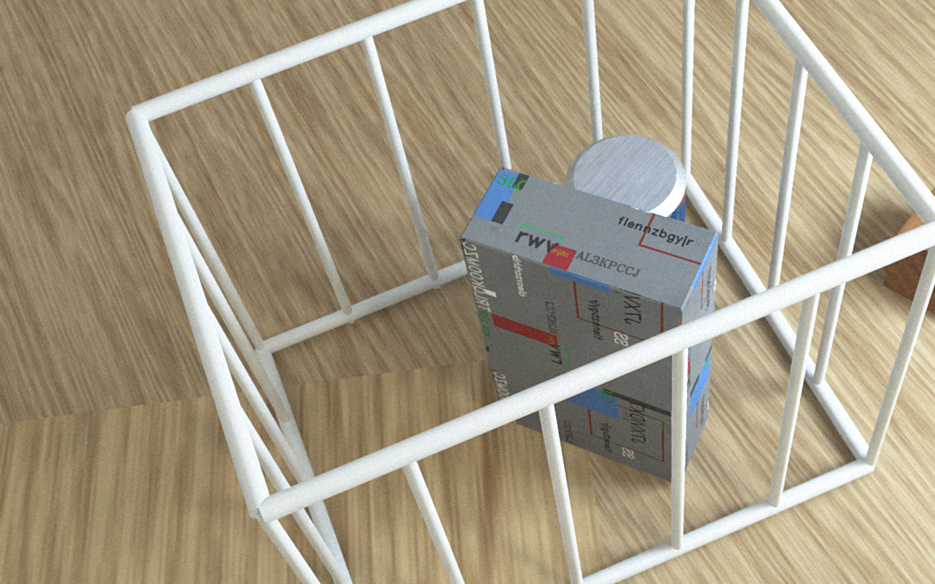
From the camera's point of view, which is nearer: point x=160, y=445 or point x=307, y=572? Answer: Should be point x=307, y=572.
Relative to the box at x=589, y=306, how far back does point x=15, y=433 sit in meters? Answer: Roughly 0.173 meters.
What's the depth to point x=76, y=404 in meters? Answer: Looks like 0.682 meters.
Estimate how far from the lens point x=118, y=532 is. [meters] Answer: Maybe 0.637 meters.
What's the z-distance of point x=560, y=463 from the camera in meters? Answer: Approximately 0.463 meters.
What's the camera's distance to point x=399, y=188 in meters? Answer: 0.733 meters from the camera.
